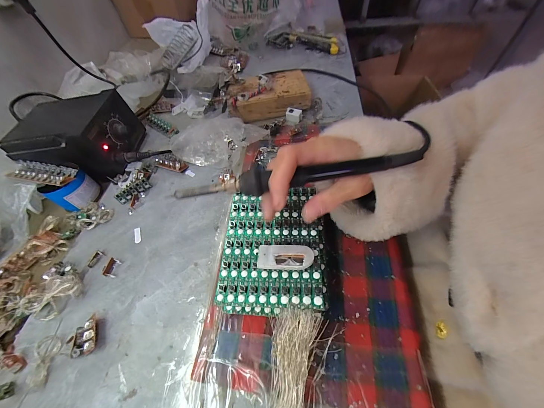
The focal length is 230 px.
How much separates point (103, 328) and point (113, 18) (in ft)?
2.581

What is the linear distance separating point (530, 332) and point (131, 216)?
1.308 feet

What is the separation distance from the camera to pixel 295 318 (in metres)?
0.192

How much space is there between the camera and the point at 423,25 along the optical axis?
1.404 m

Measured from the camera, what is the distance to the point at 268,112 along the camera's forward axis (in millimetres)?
409

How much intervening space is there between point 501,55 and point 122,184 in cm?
237.9

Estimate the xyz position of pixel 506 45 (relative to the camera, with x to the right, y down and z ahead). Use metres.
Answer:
(1.552, -1.051, 1.535)

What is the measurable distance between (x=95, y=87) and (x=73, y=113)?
257 mm

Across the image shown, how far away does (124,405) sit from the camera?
20.5 centimetres

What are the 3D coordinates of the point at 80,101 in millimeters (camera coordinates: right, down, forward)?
(-286, -153, 346)

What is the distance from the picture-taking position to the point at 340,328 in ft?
0.736

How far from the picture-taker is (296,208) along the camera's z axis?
0.252 m

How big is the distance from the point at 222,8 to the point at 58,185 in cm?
45.1

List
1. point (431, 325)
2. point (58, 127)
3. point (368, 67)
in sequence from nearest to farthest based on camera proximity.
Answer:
1. point (431, 325)
2. point (58, 127)
3. point (368, 67)

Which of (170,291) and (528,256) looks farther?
(170,291)

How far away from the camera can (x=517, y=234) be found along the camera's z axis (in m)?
0.151

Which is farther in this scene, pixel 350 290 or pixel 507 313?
pixel 350 290

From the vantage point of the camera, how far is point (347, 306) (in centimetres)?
23.5

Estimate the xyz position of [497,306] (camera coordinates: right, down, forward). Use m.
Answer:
(0.157, 0.071, 0.162)

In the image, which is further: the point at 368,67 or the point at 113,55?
the point at 368,67

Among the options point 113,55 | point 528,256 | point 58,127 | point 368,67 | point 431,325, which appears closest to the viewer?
point 528,256

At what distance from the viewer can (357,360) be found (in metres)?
0.209
